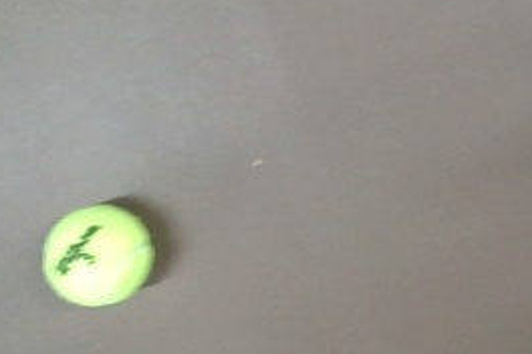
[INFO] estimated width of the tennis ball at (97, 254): 7 cm.
